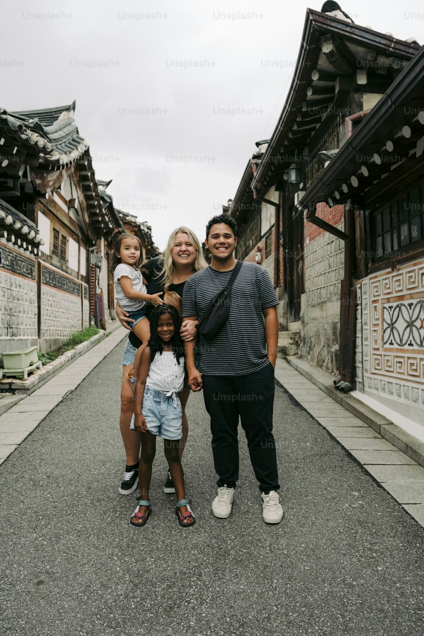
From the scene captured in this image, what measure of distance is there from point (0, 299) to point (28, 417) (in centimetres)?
287

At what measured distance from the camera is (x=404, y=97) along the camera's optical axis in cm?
356

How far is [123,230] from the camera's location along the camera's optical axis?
420 centimetres

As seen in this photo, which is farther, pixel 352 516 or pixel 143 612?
pixel 352 516

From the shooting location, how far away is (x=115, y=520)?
120 inches

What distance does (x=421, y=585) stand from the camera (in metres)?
2.33

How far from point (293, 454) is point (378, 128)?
10.6 ft

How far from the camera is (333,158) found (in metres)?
5.18

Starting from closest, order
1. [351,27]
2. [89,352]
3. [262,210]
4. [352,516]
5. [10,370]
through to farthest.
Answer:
[352,516] → [351,27] → [10,370] → [89,352] → [262,210]

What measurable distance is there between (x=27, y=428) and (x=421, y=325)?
15.2ft

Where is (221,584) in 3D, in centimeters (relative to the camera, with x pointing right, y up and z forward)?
(5, -142, 234)

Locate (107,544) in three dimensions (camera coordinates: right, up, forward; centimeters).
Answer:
(-65, -141, 274)

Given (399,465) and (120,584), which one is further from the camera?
(399,465)

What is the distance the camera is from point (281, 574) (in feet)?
7.94

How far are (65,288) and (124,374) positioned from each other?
991 centimetres

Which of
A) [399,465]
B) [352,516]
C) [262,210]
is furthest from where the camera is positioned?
[262,210]

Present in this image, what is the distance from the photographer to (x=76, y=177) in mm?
13984

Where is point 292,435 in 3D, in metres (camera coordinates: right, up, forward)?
(0.92, -1.34, 5.02)

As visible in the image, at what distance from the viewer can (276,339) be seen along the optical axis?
3.18 metres

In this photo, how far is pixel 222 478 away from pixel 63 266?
11073mm

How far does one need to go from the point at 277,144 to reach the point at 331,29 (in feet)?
10.2

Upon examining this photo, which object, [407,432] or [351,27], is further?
[351,27]

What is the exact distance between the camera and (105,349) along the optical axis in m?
12.4
